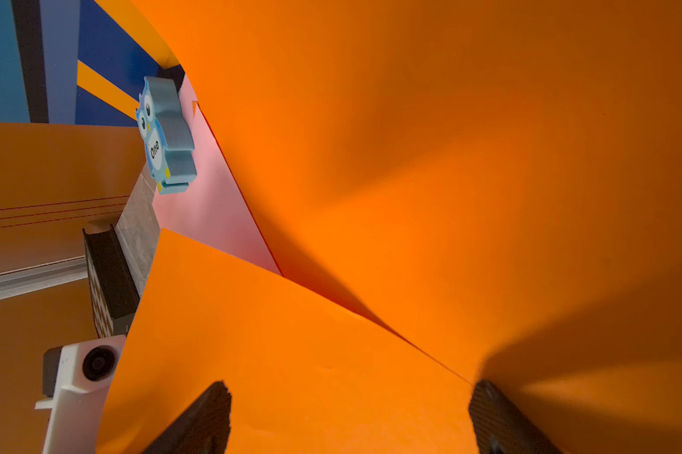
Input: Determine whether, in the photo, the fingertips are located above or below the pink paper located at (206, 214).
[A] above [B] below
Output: B
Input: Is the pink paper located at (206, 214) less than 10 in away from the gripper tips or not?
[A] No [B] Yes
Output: B
